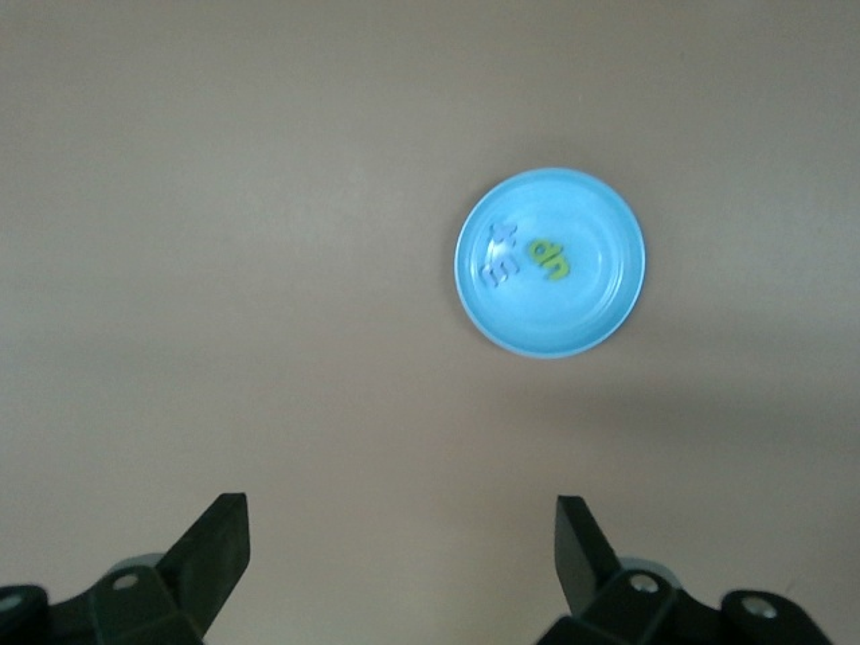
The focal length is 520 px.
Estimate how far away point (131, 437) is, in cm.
67.3
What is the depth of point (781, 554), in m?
0.591
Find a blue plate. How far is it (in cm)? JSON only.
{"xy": [551, 245], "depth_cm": 56.8}
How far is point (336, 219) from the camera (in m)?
0.604
